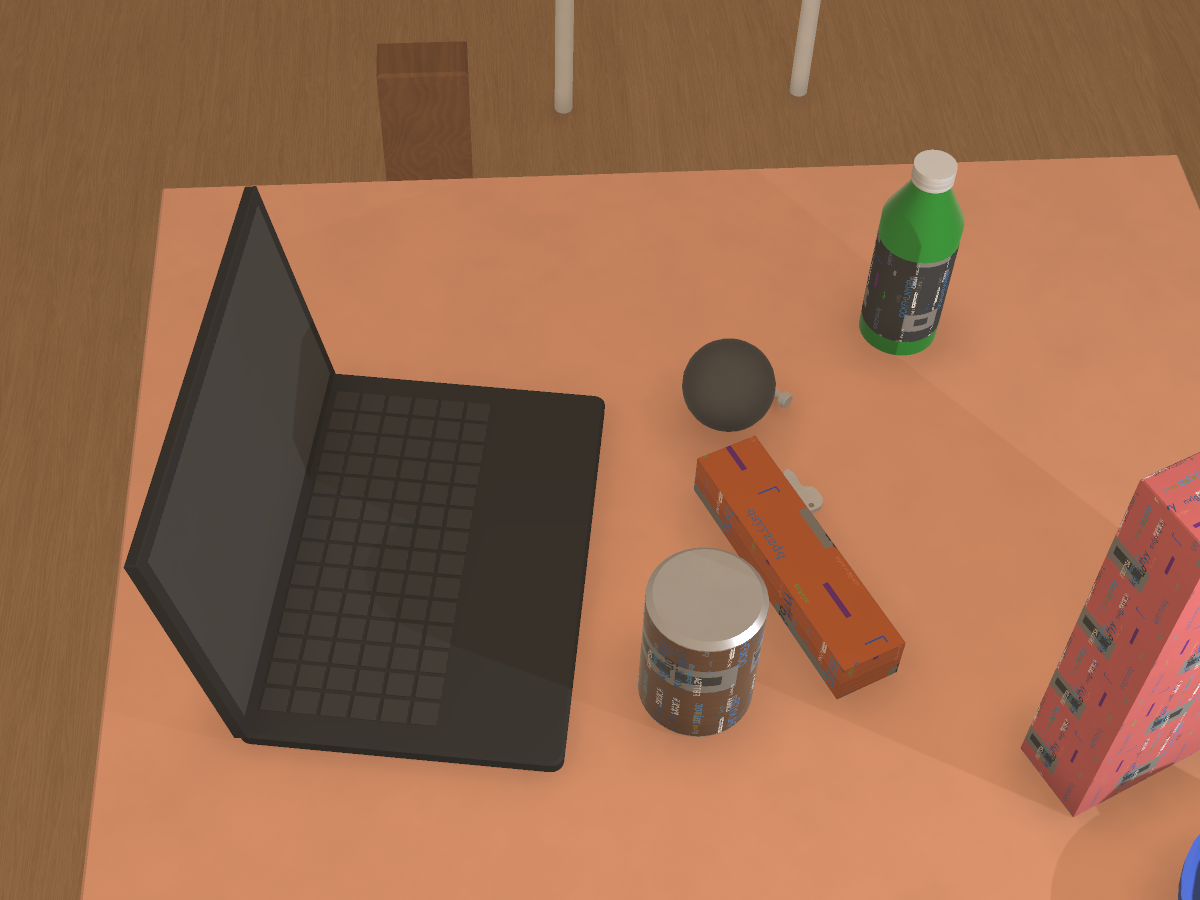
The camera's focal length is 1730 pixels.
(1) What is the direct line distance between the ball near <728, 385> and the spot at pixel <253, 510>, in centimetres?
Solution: 33.6 cm.
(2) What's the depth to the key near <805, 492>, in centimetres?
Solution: 121.1 cm.
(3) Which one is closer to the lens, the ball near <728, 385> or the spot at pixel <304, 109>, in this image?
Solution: The ball near <728, 385>.
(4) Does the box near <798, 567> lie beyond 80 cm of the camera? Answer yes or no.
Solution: Yes.
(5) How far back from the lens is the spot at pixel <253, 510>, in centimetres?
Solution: 109.5 cm.
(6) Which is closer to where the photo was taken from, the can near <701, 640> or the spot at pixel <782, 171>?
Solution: The can near <701, 640>.
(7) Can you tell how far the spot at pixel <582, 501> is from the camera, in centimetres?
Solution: 119.0 cm.
